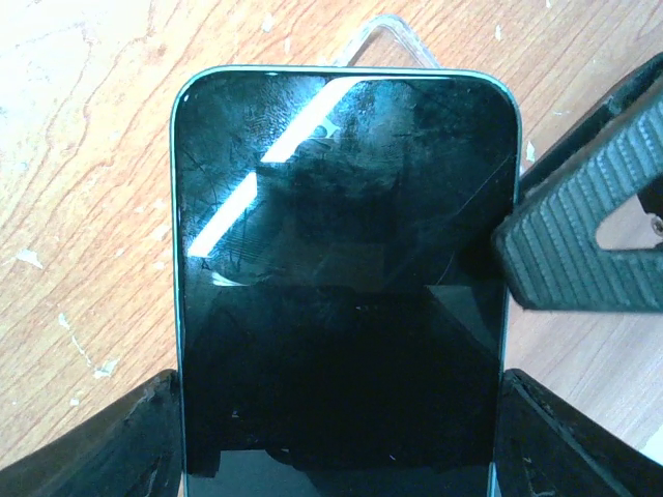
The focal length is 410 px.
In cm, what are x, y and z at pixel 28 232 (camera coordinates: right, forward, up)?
(-11.7, 15.5, 0.5)

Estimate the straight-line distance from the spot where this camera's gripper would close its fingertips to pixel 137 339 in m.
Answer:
0.127

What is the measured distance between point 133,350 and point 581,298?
18.2 cm

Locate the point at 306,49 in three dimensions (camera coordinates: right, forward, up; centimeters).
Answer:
(-1.1, 17.4, 8.5)

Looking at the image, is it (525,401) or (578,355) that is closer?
(525,401)

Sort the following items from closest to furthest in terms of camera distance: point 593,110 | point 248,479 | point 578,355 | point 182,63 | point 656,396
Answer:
point 248,479 < point 593,110 < point 182,63 < point 578,355 < point 656,396

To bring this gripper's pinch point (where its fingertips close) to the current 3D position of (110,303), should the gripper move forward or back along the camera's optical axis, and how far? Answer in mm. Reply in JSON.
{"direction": "forward", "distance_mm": 79}

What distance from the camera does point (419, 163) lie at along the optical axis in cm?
8.0

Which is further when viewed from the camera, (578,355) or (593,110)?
(578,355)

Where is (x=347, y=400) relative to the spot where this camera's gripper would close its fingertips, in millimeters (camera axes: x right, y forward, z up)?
(2, -9, 0)

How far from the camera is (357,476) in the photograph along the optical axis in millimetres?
89

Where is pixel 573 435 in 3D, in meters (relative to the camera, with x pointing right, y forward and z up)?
(0.039, 0.064, -0.030)

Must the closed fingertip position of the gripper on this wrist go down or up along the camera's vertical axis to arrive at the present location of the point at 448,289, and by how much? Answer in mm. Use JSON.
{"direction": "up", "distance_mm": 24}

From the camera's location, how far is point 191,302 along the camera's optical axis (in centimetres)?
8.4

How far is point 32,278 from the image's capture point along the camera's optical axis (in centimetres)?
16.0

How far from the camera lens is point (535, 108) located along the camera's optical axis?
0.757 ft

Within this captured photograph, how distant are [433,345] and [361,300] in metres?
0.018

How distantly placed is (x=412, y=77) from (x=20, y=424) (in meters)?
0.212

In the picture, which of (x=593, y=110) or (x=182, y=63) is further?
(x=182, y=63)

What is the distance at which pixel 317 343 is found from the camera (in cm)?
8.4

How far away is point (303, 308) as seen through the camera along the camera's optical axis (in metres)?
0.084

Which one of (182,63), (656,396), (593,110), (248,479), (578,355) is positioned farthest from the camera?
(656,396)

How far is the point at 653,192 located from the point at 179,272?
13.1 cm

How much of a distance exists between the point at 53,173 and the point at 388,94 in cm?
13.8

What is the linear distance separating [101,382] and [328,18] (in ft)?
0.629

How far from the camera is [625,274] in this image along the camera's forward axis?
65 mm

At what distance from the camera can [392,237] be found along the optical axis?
0.082 m
